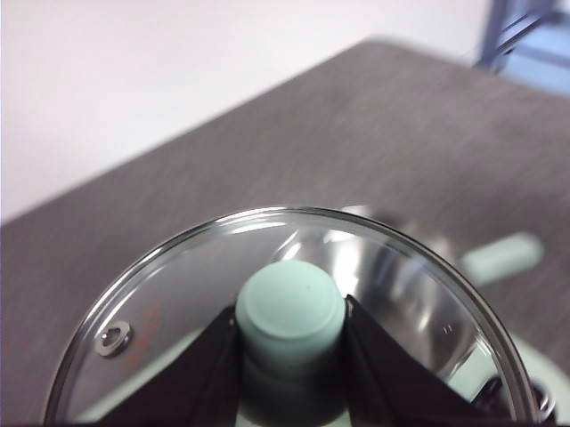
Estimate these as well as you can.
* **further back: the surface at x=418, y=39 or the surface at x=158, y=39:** The surface at x=418, y=39
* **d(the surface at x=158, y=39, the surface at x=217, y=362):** 0.583 m
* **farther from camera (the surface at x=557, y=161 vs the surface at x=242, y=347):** The surface at x=557, y=161
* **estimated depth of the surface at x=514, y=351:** 0.140 m
